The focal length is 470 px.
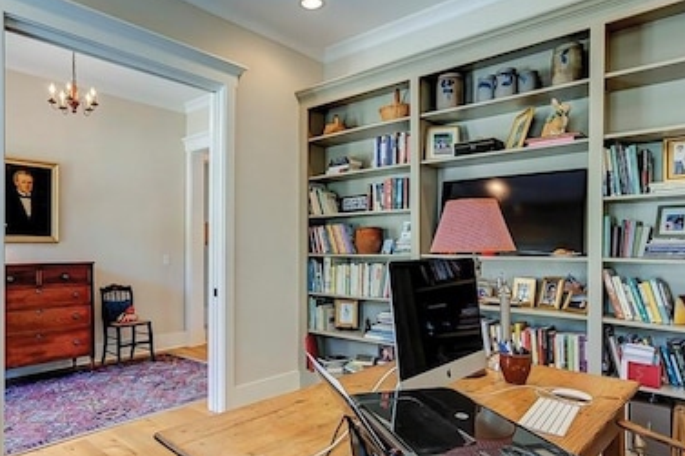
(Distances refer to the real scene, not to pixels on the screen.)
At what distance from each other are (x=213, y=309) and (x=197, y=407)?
75cm

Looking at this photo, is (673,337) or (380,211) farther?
(380,211)

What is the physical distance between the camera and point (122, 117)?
4.76m

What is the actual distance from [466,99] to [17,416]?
3632mm

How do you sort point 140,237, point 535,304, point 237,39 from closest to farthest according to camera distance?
1. point 535,304
2. point 237,39
3. point 140,237

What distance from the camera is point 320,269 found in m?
3.69

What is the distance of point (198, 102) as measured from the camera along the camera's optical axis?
16.5 feet

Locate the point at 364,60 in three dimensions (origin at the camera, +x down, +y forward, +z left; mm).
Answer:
(-1250, 3695, -138)

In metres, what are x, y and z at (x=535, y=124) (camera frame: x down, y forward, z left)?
(-0.58, 2.88, -1.10)

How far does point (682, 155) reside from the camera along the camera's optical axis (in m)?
2.36

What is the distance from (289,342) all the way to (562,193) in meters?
2.14

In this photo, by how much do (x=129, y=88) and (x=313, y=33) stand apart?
2061 mm

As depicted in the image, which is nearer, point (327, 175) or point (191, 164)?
point (327, 175)

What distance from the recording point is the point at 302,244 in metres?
3.70

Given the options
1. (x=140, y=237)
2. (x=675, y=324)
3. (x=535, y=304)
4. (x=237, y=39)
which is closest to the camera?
(x=675, y=324)

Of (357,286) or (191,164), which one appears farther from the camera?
(191,164)

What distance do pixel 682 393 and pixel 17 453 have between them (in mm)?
3378

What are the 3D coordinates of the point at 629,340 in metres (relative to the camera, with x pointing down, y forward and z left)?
(0.56, 2.39, -1.39)

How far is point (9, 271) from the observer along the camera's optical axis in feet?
11.8

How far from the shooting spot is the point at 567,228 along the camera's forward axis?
8.59 feet

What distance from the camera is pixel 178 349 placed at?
5.03 m

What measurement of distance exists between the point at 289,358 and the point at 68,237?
247 centimetres

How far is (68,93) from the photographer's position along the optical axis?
3399 mm
